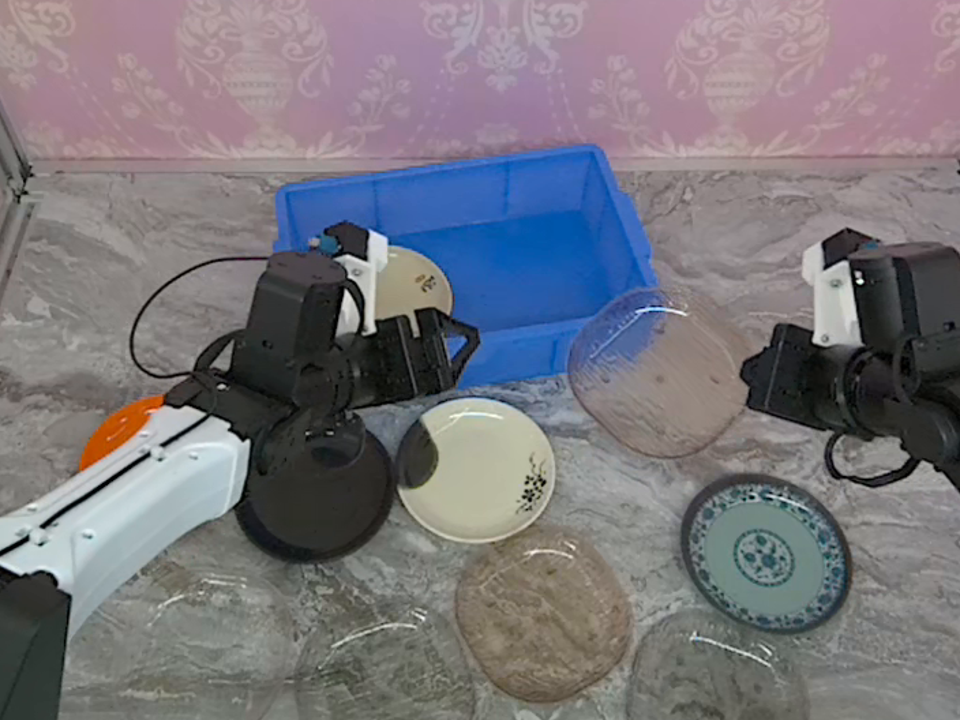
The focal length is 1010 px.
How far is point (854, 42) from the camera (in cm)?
114.1
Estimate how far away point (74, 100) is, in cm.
120.8
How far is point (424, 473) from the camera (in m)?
0.973
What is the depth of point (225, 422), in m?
0.626
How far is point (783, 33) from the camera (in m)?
1.123
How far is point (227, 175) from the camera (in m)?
1.231
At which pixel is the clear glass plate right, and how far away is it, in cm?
(707, 685), 84.9 cm
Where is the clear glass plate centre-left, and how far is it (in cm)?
(386, 700), 84.5 cm
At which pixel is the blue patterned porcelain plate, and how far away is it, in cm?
(760, 551), 92.1 cm
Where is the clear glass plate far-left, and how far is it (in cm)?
(213, 671), 86.1 cm
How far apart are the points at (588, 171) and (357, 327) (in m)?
0.439
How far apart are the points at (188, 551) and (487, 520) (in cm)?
27.5
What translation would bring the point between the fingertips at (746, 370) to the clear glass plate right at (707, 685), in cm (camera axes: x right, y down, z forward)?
-2.8, 26.6, 1.8
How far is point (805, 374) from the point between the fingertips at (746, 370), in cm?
10.8
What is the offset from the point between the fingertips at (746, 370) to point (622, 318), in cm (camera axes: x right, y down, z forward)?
-9.5, -4.0, 3.9
